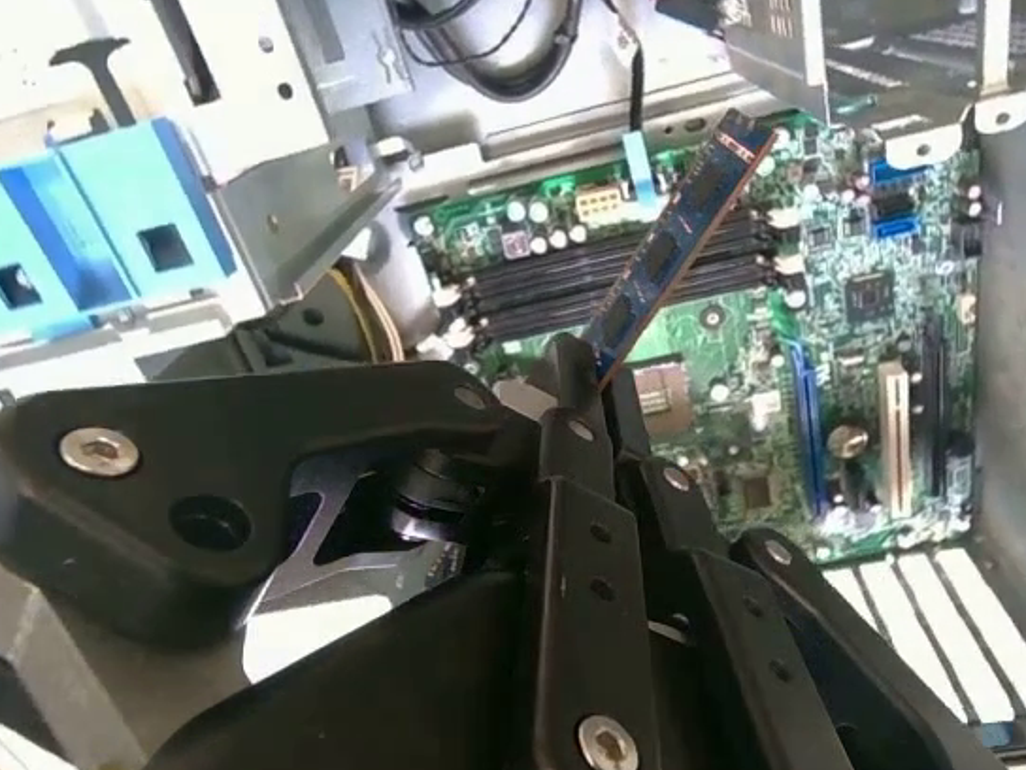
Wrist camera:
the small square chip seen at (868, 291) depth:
34 centimetres
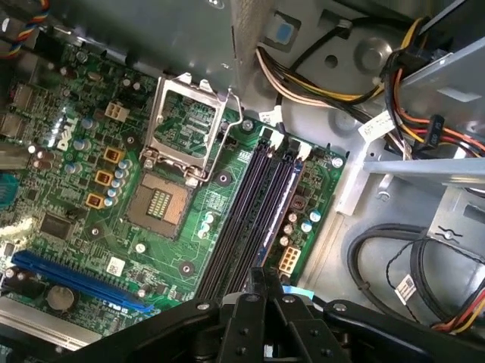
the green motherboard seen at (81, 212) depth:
22 centimetres
